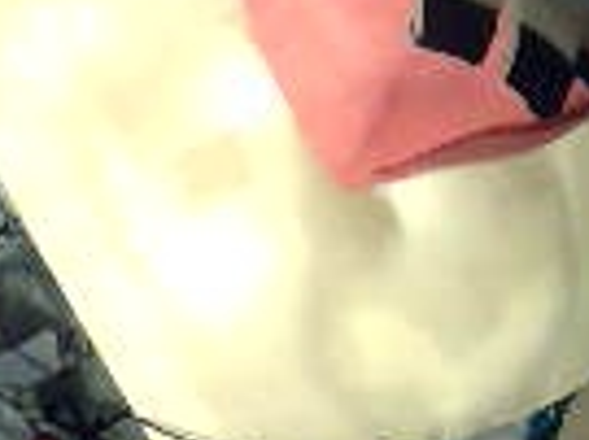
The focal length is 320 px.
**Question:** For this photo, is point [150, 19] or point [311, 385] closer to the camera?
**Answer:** Point [150, 19]

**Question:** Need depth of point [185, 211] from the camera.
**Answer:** About 11.3 inches

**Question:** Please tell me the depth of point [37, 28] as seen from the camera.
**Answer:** About 9.7 inches

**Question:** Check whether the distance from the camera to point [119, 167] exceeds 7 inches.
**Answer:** Yep

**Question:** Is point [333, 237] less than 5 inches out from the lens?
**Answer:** Nope

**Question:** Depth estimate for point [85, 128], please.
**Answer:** About 10.5 inches

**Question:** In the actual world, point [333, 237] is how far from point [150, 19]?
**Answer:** About 9.3 inches

